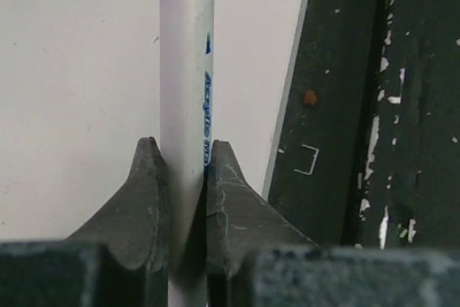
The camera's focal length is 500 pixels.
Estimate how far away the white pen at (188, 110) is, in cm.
11.8
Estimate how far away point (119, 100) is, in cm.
24.6
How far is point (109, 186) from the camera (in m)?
0.231
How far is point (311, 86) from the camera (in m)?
0.240
